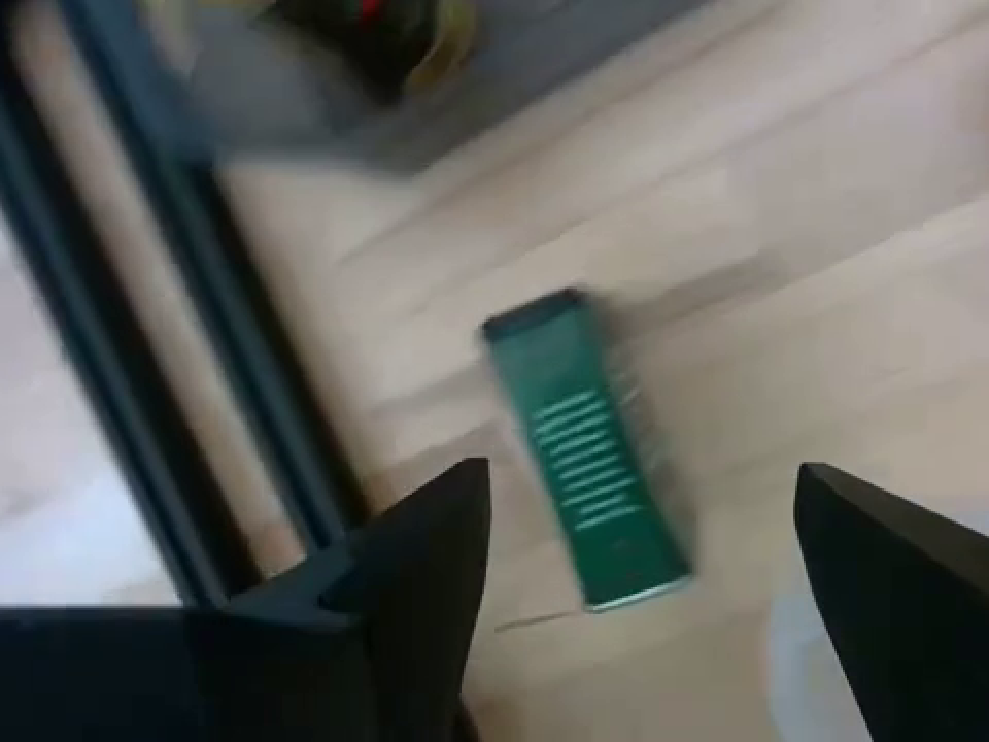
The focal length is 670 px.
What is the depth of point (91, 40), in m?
0.237
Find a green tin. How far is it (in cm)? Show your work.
Pixel: (588, 479)
Edge pixels: (529, 301), (640, 596)
Size in pixels = √((640 - 529)² + (596 - 301)²) = 315 px
Real size ≈ 8.2 cm
Depth = focal length × real size / size in pixels = 670 × 8.2 / 315 = 17.4 cm
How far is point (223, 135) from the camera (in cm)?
15.7
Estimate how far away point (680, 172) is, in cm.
21.9
